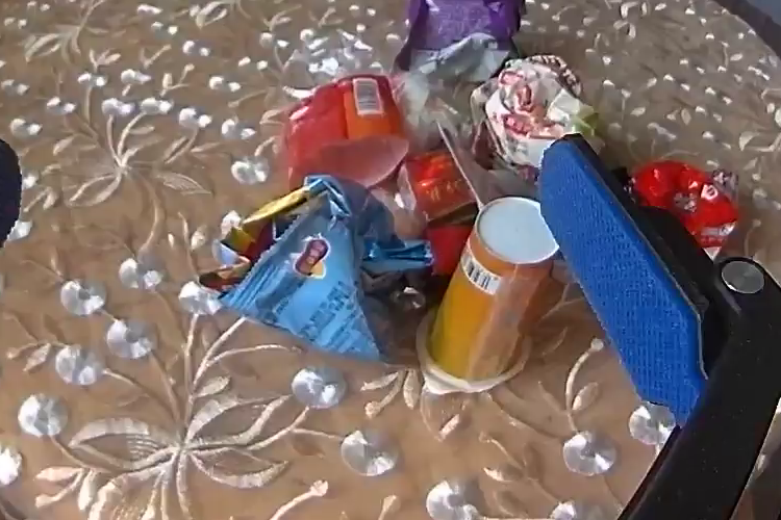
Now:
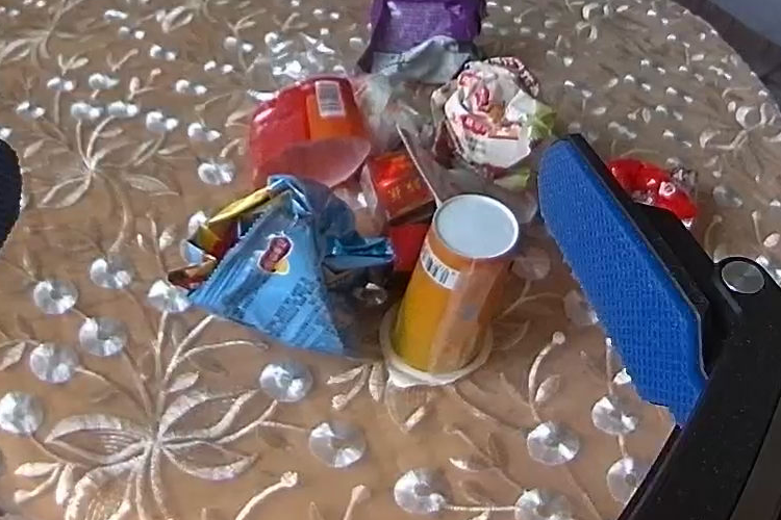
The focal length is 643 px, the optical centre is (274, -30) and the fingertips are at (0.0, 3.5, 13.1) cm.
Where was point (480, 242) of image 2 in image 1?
[523, 247]
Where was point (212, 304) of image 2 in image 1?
[245, 307]
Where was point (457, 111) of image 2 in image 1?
[498, 111]
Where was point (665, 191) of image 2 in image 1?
[708, 195]
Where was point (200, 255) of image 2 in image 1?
[233, 256]
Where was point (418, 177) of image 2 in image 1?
[458, 178]
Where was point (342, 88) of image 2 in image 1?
[379, 86]
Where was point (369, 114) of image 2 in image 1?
[407, 113]
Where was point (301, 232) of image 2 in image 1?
[339, 234]
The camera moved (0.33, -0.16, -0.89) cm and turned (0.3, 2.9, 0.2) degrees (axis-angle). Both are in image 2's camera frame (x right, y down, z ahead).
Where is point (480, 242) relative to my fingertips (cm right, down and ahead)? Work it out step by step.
Same point in image 1: (523, 247)
Lens distortion: too large to triangulate
Depth ~ 23.0 cm
Right of the camera ~ 8.2 cm
Down from the camera ~ 10.9 cm
From the fingertips = (right, down, depth) - fingertips = (8.2, 10.9, 23.0) - (0.0, 3.5, 13.1) = (8.2, 7.4, 9.9) cm
Between the fingers? no
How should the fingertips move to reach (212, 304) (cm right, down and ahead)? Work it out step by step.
Same point in image 1: (245, 307)
Lens distortion: too large to triangulate
Depth ~ 26.6 cm
Right of the camera ~ -2.8 cm
Down from the camera ~ 15.4 cm
From the fingertips = (right, down, depth) - fingertips = (-2.8, 15.4, 26.6) - (0.0, 3.5, 13.1) = (-2.8, 11.9, 13.5) cm
Between the fingers? no
